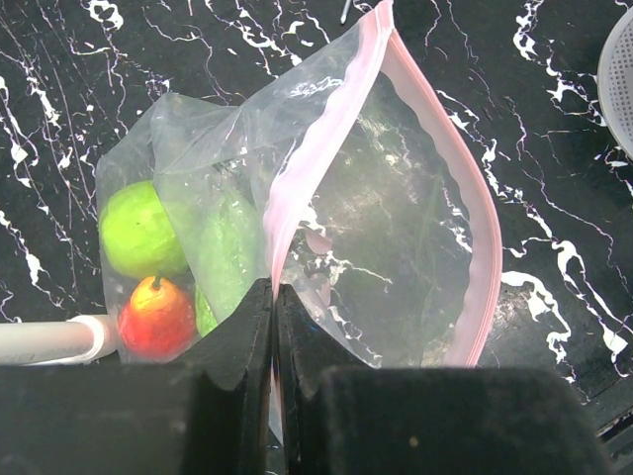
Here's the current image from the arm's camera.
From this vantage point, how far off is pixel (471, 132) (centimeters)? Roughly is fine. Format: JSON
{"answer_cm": 38}

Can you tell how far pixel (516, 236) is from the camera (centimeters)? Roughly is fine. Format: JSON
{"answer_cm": 36}

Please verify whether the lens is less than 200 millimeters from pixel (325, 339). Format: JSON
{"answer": true}

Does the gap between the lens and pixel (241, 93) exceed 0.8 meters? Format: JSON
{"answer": false}

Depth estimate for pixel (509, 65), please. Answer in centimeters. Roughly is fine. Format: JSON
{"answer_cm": 39}

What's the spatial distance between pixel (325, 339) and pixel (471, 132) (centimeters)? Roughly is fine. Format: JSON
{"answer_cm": 33}

